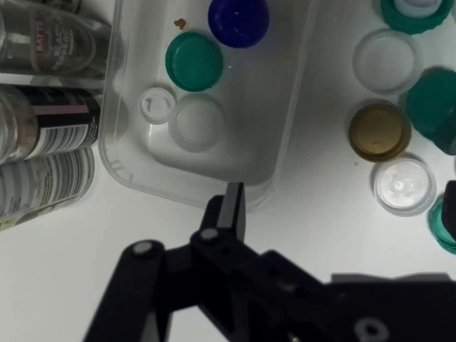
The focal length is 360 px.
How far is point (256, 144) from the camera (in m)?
0.26
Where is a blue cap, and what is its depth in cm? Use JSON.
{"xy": [238, 15], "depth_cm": 24.4}
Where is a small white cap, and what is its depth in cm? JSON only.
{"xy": [157, 105], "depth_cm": 26.4}
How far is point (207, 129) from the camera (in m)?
0.27
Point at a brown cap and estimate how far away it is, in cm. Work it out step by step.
Location: (380, 131)
Opposite edges: (351, 147), (406, 116)
Size in pixels = sqrt((406 - 351)^2 + (147 - 116)^2) = 63 px
True size ≈ 4.0 cm
Distance from the camera = focal length * true size / size in pixels = 360 * 4.0 / 63 = 22.9 cm
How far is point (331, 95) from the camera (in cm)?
24.9
